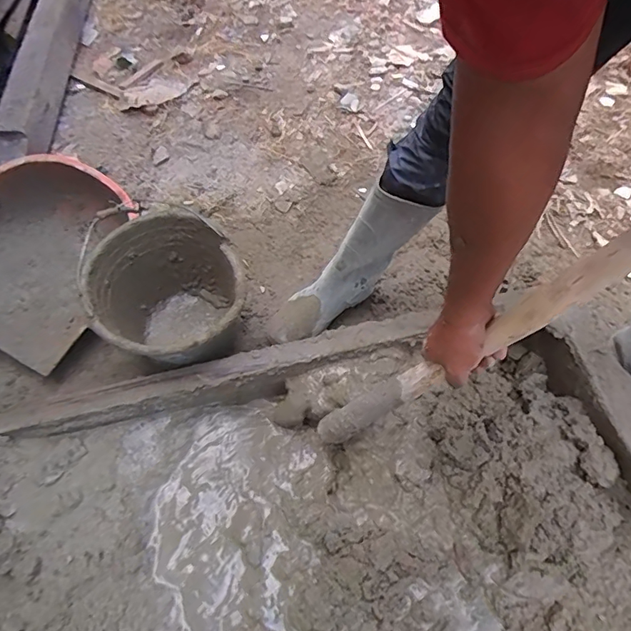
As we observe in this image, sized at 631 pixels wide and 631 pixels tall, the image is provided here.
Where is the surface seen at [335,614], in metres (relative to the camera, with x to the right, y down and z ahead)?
(0.028, 0.431, 0.673)

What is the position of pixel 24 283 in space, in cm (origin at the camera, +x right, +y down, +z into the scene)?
(-64.5, -7.0, 103.5)

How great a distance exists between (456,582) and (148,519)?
0.492 m

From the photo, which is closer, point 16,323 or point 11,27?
point 16,323

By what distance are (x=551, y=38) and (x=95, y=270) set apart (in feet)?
2.609

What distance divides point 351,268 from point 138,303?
0.444 m

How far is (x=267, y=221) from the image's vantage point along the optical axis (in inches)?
46.40

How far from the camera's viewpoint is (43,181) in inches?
41.58

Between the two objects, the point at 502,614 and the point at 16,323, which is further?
the point at 16,323

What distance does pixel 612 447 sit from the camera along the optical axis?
76.1cm

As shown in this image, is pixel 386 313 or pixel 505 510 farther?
pixel 386 313

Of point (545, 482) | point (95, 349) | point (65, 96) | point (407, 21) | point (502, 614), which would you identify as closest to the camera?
point (502, 614)

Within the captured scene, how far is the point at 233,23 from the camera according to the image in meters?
1.604

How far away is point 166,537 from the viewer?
2.499ft

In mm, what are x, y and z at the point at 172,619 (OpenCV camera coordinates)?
(-215, 456, 699)

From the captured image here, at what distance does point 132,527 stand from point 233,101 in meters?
1.179

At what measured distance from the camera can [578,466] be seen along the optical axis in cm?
76.5

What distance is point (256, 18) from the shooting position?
5.300ft

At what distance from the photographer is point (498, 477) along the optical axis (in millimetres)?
727

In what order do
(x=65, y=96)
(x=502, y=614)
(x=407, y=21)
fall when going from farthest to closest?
(x=407, y=21)
(x=65, y=96)
(x=502, y=614)

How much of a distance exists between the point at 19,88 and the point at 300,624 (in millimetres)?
1346

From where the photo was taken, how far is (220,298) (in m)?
1.024

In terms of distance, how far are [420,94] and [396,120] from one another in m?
0.136
